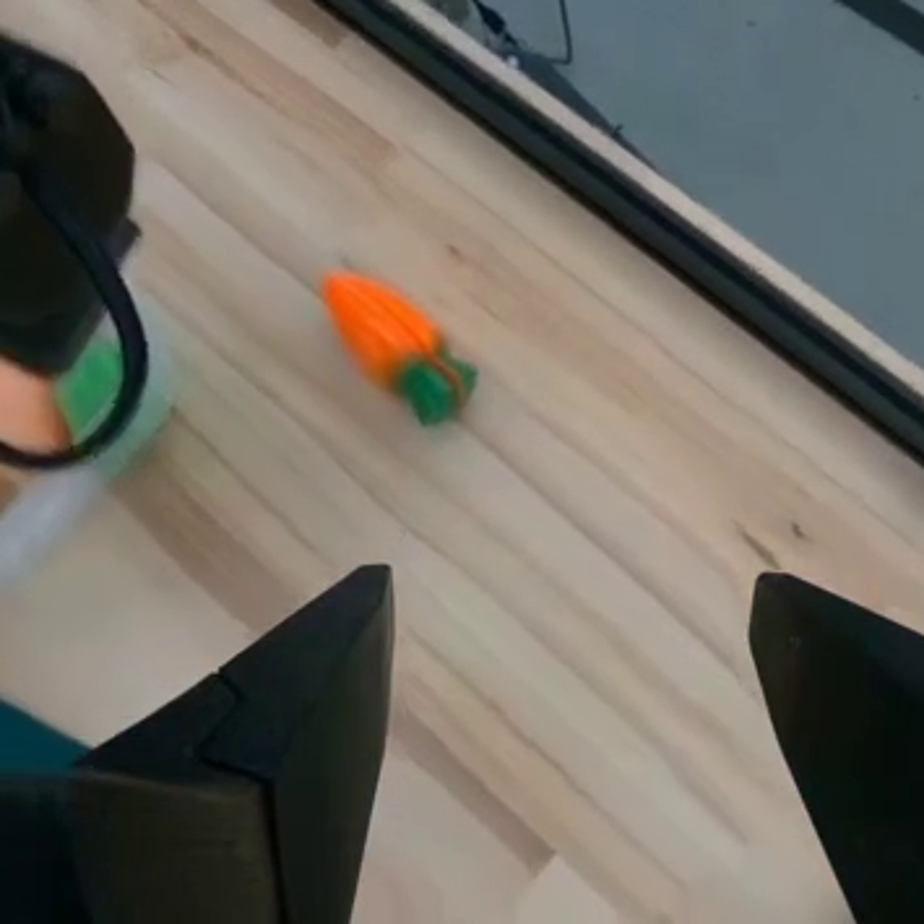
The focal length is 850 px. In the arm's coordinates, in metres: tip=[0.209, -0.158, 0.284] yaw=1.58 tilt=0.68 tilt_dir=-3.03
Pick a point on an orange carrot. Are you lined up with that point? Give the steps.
Orange carrot: at (394, 344)
Where the gripper would land if lowered straight down: (557, 705)
Error right in the picture ≈ -0.073 m
Error up in the picture ≈ 0.161 m
Picture right, in the arm's axes = (cos(yaw), sin(yaw)) = (cos(1.58), sin(1.58)) = (-0.009, 1.000)
Picture up, in the arm's axes = (-sin(yaw), cos(yaw)) = (-1.000, -0.009)
Move = error right × picture right + error up × picture up = -0.073 × (-0.009, 1.000) + 0.161 × (-1.000, -0.009) = (-0.160, -0.074) m
Goal = tip + move = (0.209, -0.158) + (-0.160, -0.074) = (0.049, -0.232) m
Length of the move = √((-0.160)² + (-0.074)²) = 0.176 m
Lined up (within 0.02 m)? 0.176 ≥ 0.02, so no
